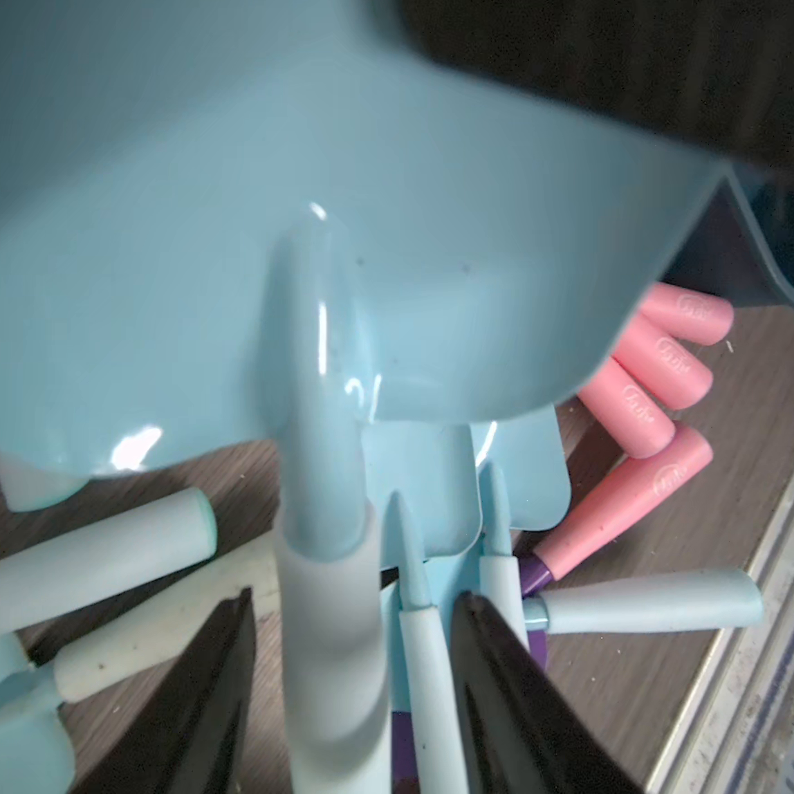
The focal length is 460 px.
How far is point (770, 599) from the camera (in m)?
0.305
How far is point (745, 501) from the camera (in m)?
0.304
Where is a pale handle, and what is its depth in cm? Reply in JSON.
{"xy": [150, 541], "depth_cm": 15.7}
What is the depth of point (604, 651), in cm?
25.5
